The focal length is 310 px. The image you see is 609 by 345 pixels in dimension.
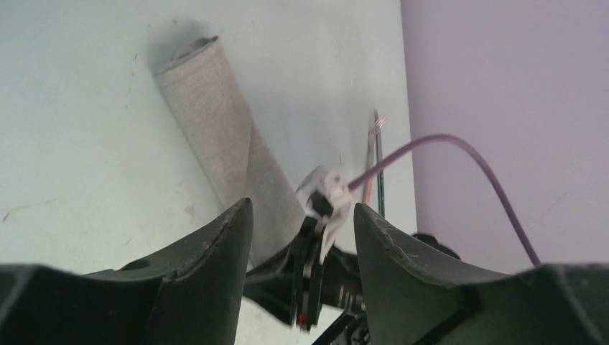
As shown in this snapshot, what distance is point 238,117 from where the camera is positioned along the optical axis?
1.153 feet

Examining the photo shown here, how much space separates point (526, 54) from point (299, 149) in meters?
0.531

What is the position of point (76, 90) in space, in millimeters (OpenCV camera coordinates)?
(-181, -66, 241)

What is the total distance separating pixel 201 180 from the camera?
1.070 ft

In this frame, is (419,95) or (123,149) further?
(419,95)

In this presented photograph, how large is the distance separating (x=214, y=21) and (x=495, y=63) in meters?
0.605

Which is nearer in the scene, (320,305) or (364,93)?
(320,305)

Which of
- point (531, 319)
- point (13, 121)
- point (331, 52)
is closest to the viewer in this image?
point (531, 319)

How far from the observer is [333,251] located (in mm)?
301

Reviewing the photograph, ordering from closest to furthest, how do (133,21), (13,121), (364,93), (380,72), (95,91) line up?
(13,121), (95,91), (133,21), (364,93), (380,72)

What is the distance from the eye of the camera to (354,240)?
57.1cm

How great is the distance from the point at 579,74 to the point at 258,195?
2.124 feet

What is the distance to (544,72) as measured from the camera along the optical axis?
2.001 ft

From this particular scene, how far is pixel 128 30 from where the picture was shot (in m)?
0.269

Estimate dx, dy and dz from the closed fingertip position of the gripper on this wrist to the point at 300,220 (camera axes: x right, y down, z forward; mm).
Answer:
(-6, 43, 257)

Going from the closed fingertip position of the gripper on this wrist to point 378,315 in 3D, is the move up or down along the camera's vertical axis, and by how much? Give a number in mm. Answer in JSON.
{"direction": "down", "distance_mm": 28}

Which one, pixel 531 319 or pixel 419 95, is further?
pixel 419 95

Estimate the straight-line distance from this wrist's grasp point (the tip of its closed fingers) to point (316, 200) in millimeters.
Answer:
110

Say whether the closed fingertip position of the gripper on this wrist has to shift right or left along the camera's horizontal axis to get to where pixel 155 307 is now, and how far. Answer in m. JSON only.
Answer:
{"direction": "left", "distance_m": 0.025}

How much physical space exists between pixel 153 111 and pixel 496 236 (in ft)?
2.554

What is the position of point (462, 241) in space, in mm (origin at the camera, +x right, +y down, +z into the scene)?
(402, 174, 791)

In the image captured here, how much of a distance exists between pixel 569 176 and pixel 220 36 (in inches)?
27.92

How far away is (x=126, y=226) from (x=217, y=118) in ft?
0.444

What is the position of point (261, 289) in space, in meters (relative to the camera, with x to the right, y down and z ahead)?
(-0.046, 0.120, 0.320)

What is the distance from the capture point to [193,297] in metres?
0.071

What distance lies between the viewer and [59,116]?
233mm

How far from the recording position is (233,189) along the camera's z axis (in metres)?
0.350
